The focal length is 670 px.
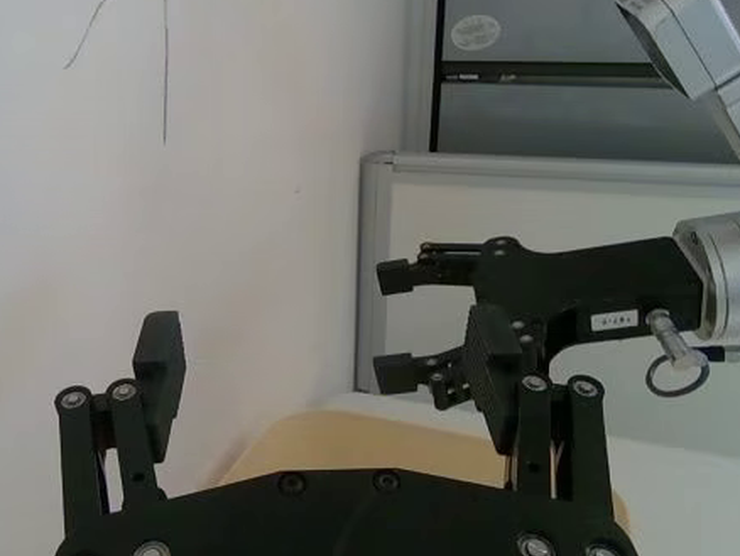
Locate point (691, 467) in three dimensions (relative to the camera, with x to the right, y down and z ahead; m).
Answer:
(0.385, 0.228, 0.843)

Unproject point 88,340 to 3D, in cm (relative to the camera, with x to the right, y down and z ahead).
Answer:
(-13.3, 3.0, 30.3)

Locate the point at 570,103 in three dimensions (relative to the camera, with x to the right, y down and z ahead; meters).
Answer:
(0.273, -0.240, 0.937)

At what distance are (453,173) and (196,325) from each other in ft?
1.500

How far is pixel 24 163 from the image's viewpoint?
246 millimetres

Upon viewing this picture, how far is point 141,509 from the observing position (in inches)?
4.79

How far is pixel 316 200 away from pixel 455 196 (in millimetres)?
230

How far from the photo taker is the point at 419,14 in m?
0.935

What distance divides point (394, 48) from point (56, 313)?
2.348ft

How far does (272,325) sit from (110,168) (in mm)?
267

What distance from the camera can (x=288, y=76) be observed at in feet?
1.699

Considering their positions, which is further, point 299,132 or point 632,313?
point 299,132

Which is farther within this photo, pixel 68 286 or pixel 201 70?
pixel 201 70

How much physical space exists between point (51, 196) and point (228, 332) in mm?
216

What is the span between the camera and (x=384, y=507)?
0.423 ft

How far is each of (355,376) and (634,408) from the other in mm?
335

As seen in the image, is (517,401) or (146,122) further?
(146,122)

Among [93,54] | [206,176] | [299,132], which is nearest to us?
[93,54]

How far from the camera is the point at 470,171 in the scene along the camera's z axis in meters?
0.789

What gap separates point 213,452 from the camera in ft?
1.506

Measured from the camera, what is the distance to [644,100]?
0.916 meters

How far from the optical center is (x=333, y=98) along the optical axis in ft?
2.115

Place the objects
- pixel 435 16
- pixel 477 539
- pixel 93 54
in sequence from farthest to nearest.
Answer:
1. pixel 435 16
2. pixel 93 54
3. pixel 477 539
